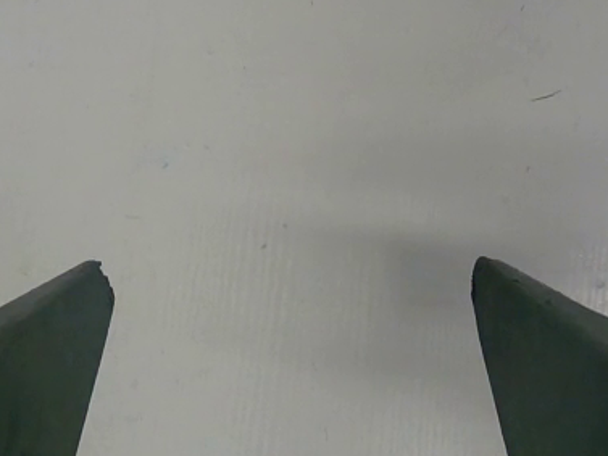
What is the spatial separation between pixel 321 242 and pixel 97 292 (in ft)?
0.648

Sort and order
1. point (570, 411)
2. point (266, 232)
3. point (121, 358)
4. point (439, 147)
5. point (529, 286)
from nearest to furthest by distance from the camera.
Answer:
point (570, 411) → point (529, 286) → point (439, 147) → point (266, 232) → point (121, 358)

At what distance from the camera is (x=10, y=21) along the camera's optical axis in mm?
408

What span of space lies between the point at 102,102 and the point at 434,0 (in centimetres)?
20.4

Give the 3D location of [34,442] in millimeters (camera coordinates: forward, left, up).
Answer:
(109, 46, -37)

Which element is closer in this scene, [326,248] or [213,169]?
[326,248]

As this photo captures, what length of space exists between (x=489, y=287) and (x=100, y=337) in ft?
0.290

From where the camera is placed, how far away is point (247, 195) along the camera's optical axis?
345 mm

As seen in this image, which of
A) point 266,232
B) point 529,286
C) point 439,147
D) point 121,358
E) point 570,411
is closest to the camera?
point 570,411

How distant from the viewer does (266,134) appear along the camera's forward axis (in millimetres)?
344

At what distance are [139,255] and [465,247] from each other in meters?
0.183

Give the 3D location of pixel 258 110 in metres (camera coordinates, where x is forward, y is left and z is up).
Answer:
(0.346, 0.025, 0.065)

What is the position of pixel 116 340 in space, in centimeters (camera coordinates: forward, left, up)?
(36.6, 10.9, -6.5)

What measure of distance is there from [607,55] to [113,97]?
272 mm

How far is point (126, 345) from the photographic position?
36.4cm

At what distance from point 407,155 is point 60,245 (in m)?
0.217

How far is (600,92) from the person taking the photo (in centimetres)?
29.1

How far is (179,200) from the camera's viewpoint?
1.176 feet

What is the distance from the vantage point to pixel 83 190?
1.248ft

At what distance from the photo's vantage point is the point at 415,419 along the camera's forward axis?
0.310m

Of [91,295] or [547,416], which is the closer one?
[547,416]

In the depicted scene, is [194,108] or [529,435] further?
[194,108]

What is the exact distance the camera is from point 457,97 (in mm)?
312
